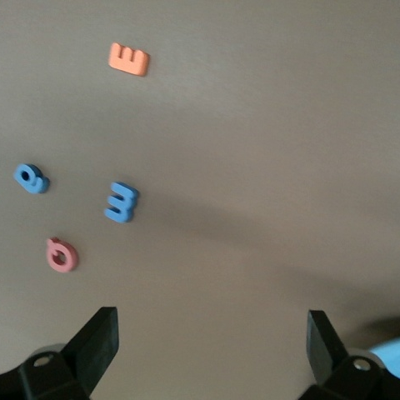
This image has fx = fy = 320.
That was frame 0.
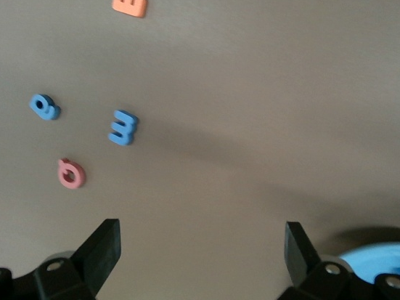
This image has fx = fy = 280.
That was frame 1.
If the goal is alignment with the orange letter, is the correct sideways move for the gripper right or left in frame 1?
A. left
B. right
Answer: A
